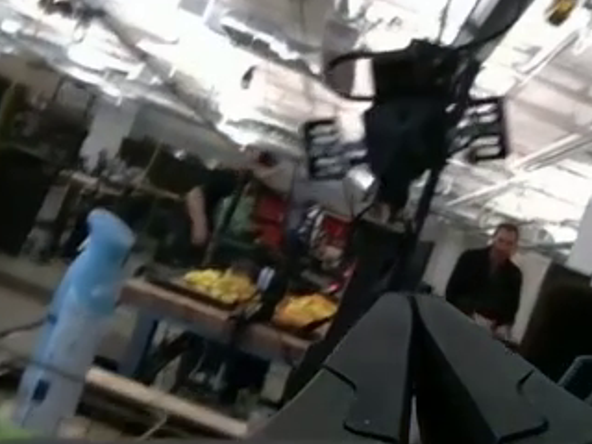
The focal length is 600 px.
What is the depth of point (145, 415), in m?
0.77
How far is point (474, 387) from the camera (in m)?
0.07
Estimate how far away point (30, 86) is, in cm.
522.2
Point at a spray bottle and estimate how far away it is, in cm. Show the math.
Pixel: (84, 298)
Opposite edges: (49, 312), (104, 334)
Size in the image = √((104 - 49)² + (334 - 312)²) = 59 px
Actual size ≈ 5.9 cm
Distance from the camera = focal length × actual size / size in the image = 600 × 5.9 / 59 = 60.0 cm
